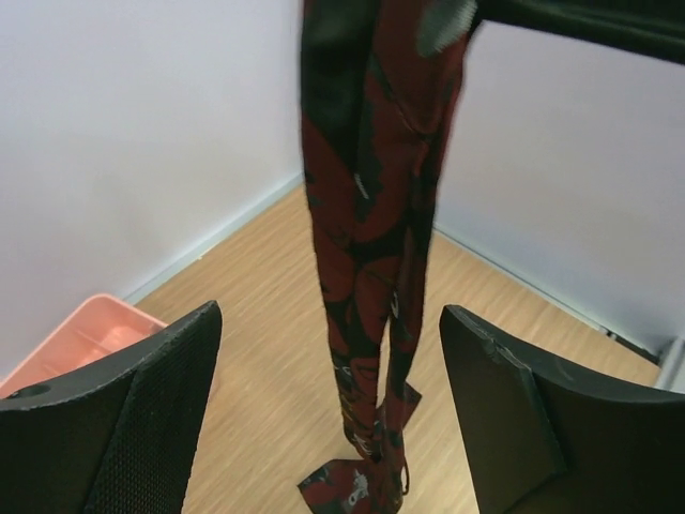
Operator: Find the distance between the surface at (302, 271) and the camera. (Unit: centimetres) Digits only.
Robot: 74.9
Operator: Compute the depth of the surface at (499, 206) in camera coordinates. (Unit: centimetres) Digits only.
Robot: 72.1
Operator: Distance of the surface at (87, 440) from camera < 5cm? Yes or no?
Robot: No.
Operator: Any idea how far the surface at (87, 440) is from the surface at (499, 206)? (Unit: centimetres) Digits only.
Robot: 73.0
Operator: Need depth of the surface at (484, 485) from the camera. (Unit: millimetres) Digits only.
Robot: 109
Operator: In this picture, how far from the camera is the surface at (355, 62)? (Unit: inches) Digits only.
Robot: 3.2
